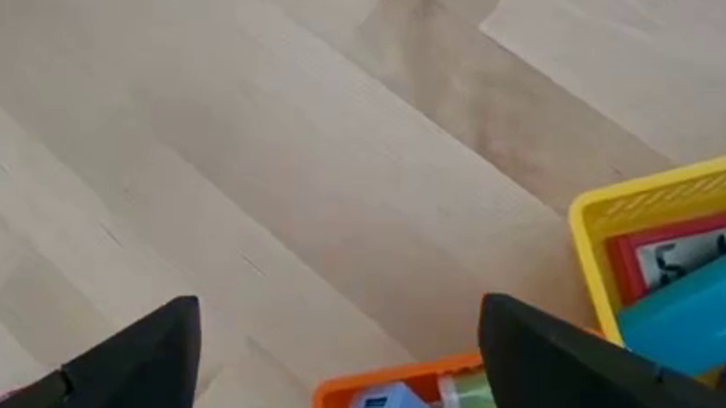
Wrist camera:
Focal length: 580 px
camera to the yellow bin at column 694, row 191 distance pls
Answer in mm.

Around 213 millimetres

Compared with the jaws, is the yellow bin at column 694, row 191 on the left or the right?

Right

